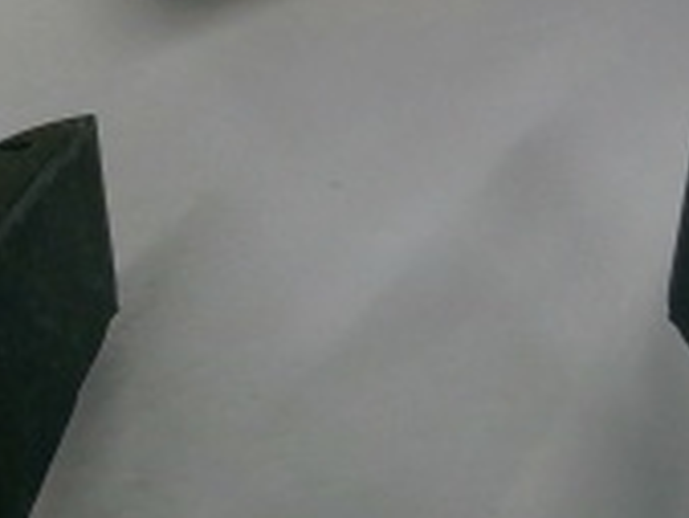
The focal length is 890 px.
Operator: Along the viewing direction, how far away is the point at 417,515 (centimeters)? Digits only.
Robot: 10.9
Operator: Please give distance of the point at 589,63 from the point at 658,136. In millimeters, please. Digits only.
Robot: 16
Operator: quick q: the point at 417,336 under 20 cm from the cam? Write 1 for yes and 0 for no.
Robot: 1
